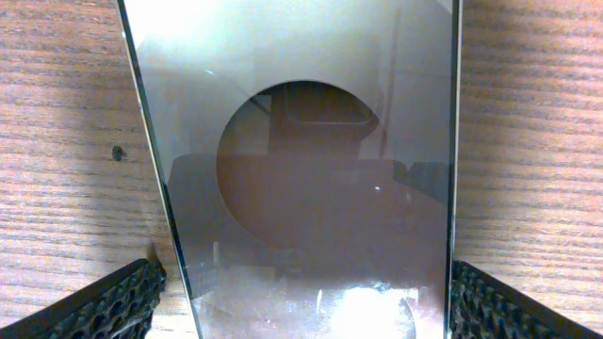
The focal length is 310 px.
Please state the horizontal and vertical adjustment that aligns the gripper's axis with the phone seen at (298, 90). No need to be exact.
0 inches to the left; 2 inches up

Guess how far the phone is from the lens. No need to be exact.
about 3 inches

